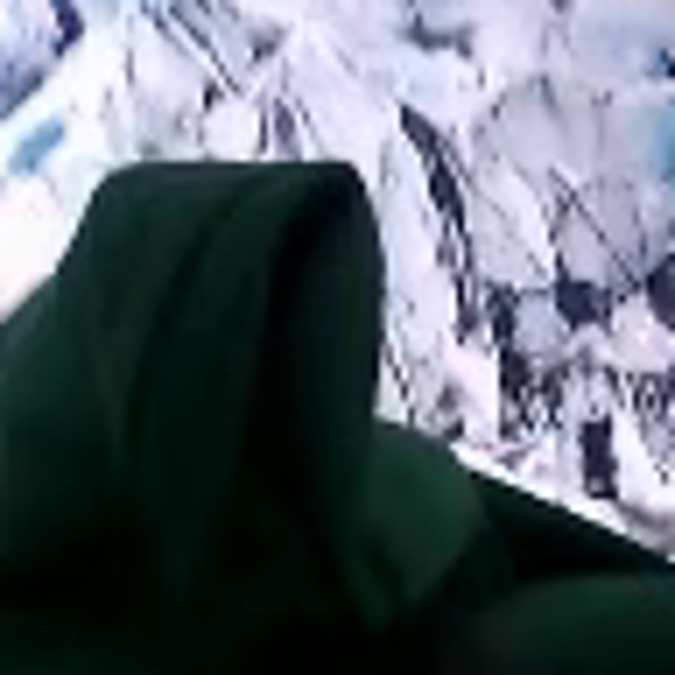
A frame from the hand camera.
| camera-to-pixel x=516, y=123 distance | 42.5cm |
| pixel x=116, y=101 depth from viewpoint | 39.0cm |
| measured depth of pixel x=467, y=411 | 39.9cm |
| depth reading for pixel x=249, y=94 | 40.2cm |
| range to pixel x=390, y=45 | 41.9cm |
